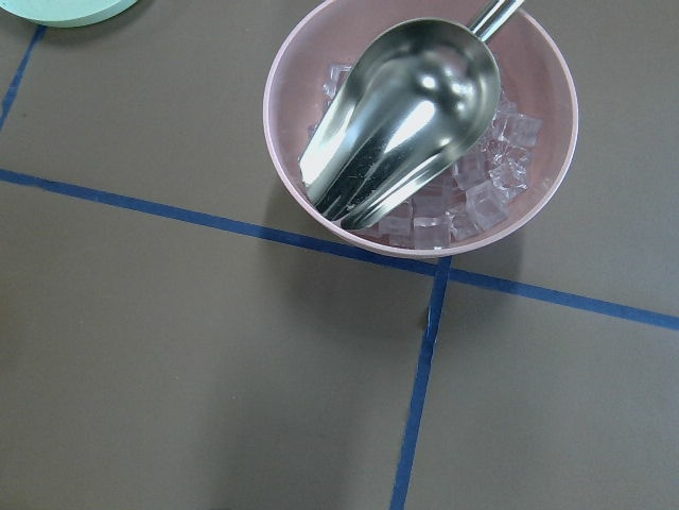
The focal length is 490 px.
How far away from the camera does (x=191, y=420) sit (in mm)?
362

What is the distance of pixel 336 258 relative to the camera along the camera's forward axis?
0.388 metres

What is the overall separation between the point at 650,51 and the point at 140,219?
456 millimetres

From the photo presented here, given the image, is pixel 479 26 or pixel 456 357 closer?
pixel 479 26

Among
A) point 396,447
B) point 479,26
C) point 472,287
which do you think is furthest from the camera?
point 472,287

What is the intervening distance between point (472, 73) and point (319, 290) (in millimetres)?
189

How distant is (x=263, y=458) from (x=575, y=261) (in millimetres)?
278

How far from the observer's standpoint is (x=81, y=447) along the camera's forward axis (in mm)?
360

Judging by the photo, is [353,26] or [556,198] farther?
[556,198]

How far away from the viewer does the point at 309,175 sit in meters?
0.338

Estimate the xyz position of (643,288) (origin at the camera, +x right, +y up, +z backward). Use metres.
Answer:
(0.231, -0.027, -0.374)

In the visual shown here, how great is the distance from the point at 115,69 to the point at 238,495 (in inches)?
14.53

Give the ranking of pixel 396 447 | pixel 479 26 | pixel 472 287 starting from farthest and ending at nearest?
pixel 472 287 > pixel 396 447 > pixel 479 26

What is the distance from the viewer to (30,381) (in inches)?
14.66

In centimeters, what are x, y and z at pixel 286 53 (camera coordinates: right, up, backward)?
(-3.6, 13.3, -32.8)

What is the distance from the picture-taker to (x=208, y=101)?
424 mm

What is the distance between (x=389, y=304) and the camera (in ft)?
1.239

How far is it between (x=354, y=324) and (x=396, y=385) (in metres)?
0.054

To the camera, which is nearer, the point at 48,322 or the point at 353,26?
the point at 353,26

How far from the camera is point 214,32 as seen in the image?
0.441 m

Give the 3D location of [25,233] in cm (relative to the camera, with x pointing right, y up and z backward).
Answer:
(-25.8, 1.7, -40.1)

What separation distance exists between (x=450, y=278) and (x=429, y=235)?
57 millimetres

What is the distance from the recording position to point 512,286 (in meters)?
0.377
